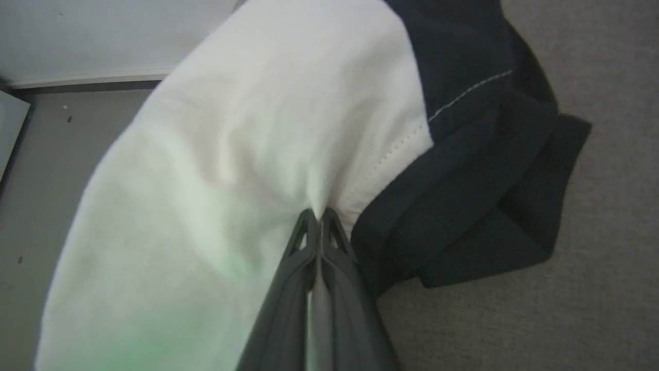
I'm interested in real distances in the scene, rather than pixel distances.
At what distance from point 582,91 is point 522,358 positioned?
0.141 meters

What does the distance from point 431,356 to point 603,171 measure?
0.122 metres

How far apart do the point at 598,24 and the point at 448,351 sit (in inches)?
8.33

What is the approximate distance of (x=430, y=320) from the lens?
0.120 metres

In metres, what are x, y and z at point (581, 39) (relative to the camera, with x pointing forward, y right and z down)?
(0.145, 0.155, -0.086)

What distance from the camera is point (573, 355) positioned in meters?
0.100

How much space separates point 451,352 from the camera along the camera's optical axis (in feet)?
0.372

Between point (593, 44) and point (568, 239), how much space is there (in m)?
0.123

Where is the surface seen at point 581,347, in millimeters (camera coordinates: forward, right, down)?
(100, 107, 70)

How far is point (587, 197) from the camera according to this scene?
11.6 cm

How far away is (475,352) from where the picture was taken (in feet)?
0.363

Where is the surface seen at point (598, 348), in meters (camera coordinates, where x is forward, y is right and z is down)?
(0.098, 0.113, 0.070)

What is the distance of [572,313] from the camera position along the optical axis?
0.341 feet

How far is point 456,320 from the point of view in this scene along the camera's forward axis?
117mm

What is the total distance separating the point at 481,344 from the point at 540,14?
0.202 meters

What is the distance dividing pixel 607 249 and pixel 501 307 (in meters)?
0.054

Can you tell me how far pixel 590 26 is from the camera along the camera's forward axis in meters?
0.146

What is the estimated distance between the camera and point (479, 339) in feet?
0.367
